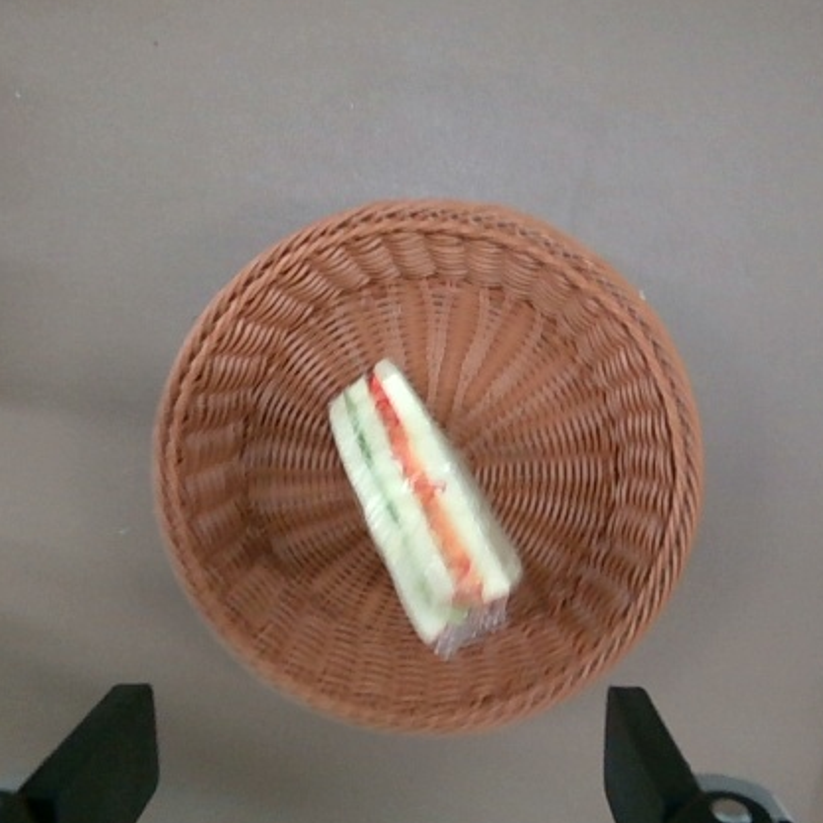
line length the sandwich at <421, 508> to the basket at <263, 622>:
14.3 cm
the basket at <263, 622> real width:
29.1 cm
